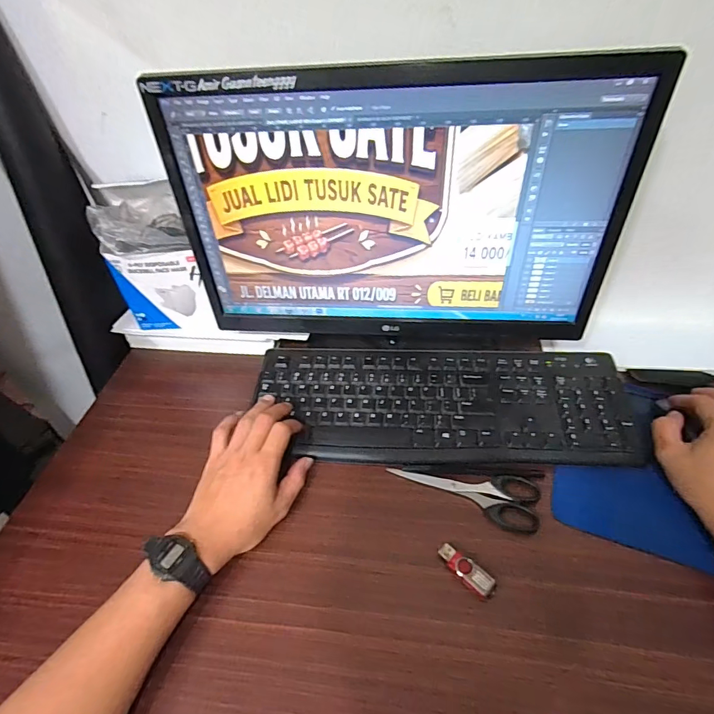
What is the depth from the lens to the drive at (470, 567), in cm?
37.8
